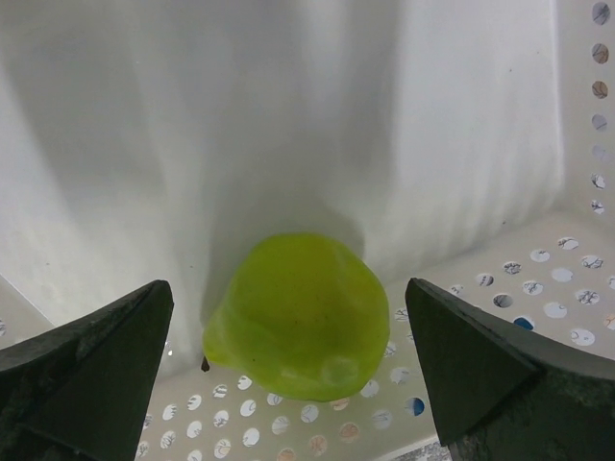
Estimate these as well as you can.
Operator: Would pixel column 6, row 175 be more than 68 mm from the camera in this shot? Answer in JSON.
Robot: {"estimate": true}
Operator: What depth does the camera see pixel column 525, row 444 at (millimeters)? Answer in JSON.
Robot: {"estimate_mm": 75}
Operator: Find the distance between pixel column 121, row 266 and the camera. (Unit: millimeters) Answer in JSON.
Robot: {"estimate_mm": 191}
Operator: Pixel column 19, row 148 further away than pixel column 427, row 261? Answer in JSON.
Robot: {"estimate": false}
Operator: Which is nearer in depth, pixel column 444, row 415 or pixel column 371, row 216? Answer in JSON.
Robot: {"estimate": "pixel column 444, row 415"}
